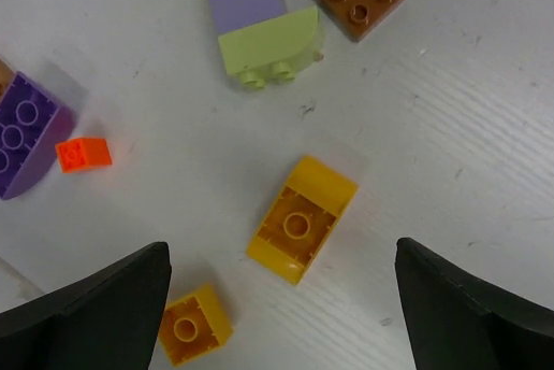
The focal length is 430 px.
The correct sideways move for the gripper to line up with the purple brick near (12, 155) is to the left.
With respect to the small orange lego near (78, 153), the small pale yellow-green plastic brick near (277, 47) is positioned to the right in the frame.
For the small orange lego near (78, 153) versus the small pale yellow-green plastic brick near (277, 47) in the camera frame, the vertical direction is down.
